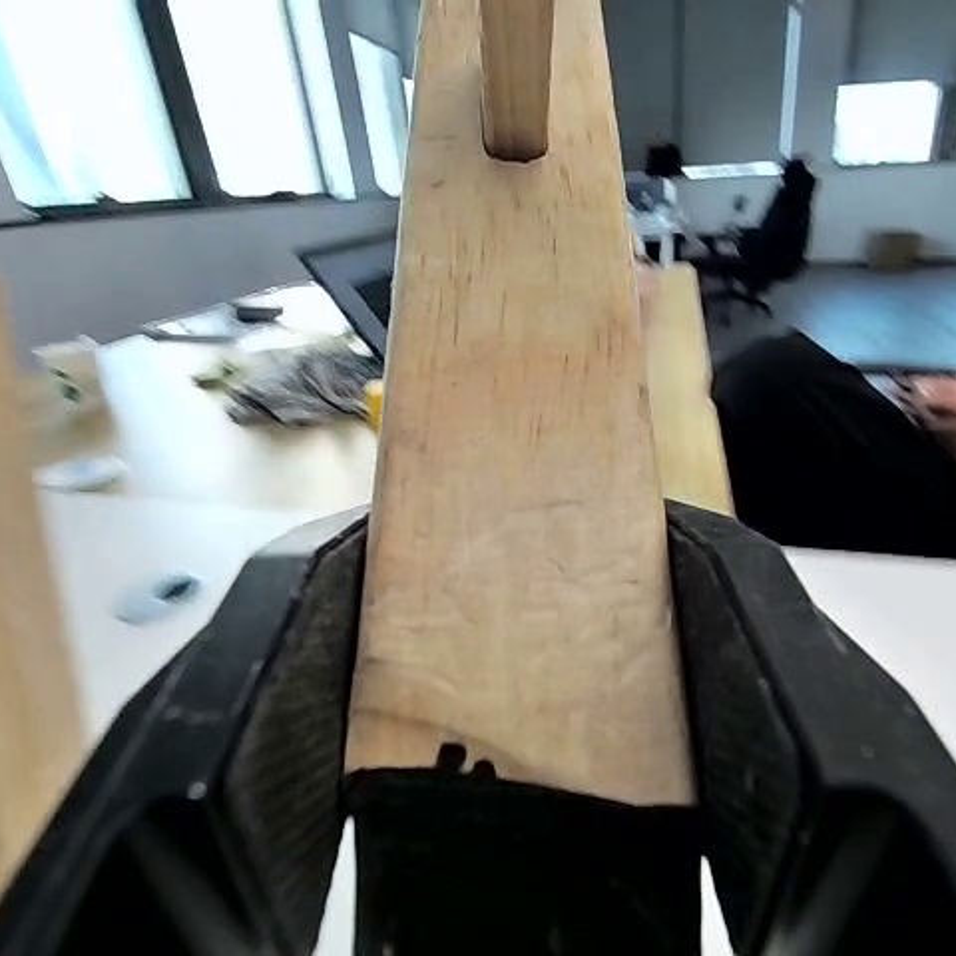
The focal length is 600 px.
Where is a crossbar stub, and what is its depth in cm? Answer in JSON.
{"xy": [514, 72], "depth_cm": 10.4}
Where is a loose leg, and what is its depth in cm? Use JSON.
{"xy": [524, 498], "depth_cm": 8.6}
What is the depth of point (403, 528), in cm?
8.3
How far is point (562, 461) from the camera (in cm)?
8.8
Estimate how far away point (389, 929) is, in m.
0.070
